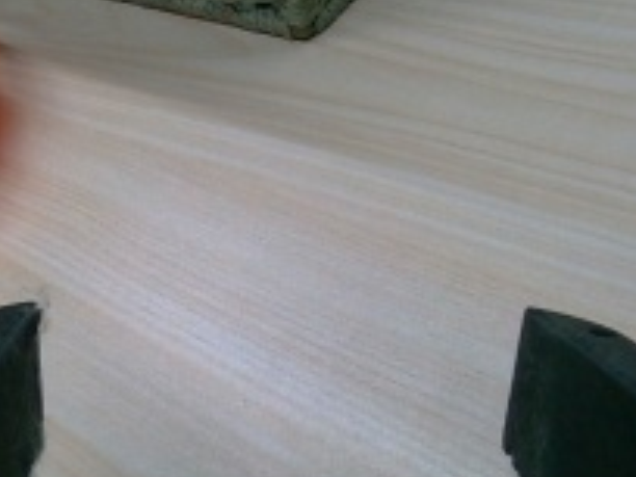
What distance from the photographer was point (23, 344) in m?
0.08

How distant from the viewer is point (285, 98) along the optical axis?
209 mm

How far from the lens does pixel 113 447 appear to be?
0.13 meters

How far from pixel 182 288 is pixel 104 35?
0.13 meters

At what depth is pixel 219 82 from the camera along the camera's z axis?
0.22m

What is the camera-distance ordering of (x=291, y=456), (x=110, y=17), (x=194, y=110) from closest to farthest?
(x=291, y=456) < (x=194, y=110) < (x=110, y=17)

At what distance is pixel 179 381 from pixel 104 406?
1.7 centimetres

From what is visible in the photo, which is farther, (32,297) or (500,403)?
(32,297)

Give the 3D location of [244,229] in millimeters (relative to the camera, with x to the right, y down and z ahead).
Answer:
(-19, -2, 173)

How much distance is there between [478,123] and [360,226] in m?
0.05

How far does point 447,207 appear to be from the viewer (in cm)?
17.3

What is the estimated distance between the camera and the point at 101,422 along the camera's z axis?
0.14 metres

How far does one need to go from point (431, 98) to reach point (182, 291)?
0.09 metres

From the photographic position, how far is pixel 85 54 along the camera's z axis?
23.9 cm

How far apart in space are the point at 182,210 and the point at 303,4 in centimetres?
8.2

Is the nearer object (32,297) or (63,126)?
(32,297)

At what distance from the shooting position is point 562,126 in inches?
7.41

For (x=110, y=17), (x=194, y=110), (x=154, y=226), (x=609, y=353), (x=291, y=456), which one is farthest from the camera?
(x=110, y=17)

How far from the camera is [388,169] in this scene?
0.18 m

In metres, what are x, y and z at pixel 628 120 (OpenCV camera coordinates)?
(0.076, -0.029, 0.187)

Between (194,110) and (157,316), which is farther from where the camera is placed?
(194,110)

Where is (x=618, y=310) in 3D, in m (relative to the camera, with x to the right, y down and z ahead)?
(0.060, 0.015, 0.149)
